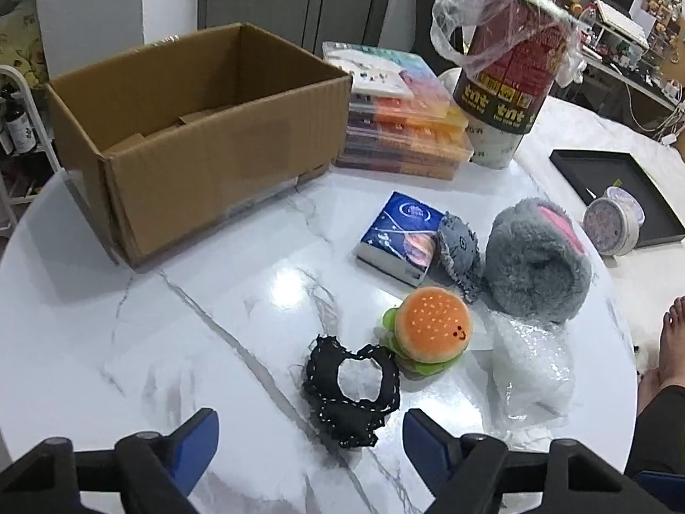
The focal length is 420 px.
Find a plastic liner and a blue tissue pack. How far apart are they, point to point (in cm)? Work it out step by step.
Plastic liner: at (513, 73), depth ≈ 32.5 cm
Blue tissue pack: at (401, 238), depth ≈ 29.9 cm
Difference across the image ≈ 22.7 cm
Depth difference = 32.5 − 29.9 = 2.6 cm
Total distance = √(difference across the image² + depth difference²) = √(22.7² + 2.6²) = 22.8 cm
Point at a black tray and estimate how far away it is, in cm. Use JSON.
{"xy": [646, 198], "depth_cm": 95.1}
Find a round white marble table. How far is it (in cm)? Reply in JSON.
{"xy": [105, 336], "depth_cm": 24.7}
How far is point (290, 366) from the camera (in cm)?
25.5
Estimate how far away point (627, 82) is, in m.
1.19
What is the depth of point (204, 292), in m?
0.28
